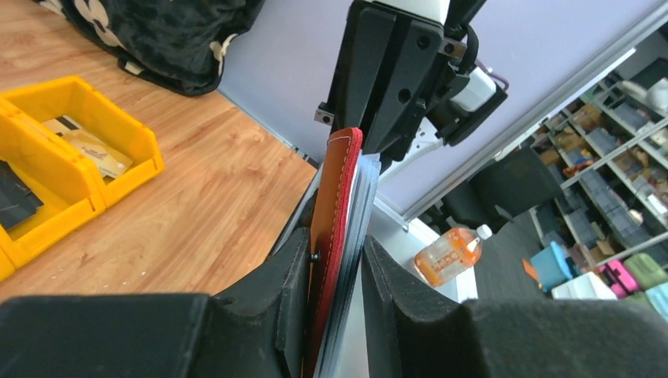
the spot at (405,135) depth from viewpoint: 24.8 cm
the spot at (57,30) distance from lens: 63.9 cm
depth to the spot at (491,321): 3.3 cm
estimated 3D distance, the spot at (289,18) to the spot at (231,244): 53.0 cm
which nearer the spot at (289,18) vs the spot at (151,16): the spot at (151,16)
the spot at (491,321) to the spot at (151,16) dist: 74.9 cm
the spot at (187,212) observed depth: 57.3 cm
